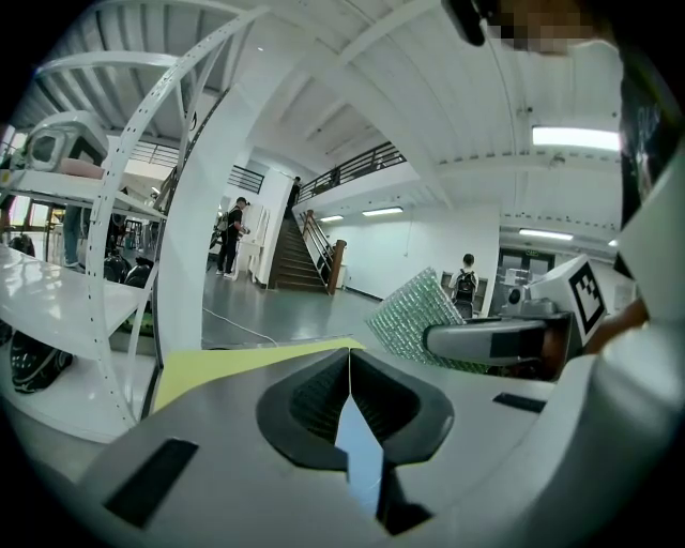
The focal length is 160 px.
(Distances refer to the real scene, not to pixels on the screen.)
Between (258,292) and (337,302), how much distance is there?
4.775 ft

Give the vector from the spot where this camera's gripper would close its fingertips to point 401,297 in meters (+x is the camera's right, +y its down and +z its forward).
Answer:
(0.043, -0.030, 0.032)

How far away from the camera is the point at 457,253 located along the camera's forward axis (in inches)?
115.15

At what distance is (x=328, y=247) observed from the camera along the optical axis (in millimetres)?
4179

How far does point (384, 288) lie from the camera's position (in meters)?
3.952

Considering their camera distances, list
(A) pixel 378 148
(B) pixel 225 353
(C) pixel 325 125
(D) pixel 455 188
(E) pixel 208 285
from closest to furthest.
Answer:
(B) pixel 225 353, (E) pixel 208 285, (D) pixel 455 188, (A) pixel 378 148, (C) pixel 325 125

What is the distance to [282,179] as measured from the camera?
291.7 centimetres

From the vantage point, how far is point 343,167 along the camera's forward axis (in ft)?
14.378

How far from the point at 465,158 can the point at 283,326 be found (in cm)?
327.6

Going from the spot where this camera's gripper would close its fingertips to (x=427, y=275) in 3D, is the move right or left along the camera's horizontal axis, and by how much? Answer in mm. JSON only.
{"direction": "right", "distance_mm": 62}

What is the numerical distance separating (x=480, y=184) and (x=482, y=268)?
1549 mm

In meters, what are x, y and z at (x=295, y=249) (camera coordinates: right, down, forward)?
(-1.293, -0.565, 4.118)

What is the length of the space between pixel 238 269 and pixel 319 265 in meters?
1.976

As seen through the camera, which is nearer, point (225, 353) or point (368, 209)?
point (225, 353)

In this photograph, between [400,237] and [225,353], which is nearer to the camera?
[225,353]

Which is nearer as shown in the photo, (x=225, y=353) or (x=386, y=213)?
(x=225, y=353)

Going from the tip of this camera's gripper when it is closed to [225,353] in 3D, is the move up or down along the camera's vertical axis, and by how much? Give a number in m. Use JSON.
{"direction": "down", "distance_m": 0.166}

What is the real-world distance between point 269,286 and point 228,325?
1.615 m

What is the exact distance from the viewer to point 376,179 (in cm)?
306.9

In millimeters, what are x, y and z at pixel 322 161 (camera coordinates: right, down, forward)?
(-834, -4084, 5278)

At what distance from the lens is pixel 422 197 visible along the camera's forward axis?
10.666 feet

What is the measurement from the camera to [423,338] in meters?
0.122

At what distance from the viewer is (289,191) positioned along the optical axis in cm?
272.0

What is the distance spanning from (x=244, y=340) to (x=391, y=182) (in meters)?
3.260

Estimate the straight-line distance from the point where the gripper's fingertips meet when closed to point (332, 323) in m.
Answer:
2.010

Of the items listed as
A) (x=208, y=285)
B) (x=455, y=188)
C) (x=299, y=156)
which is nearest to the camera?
(x=208, y=285)

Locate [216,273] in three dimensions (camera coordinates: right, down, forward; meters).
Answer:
(-2.516, 0.041, 2.686)
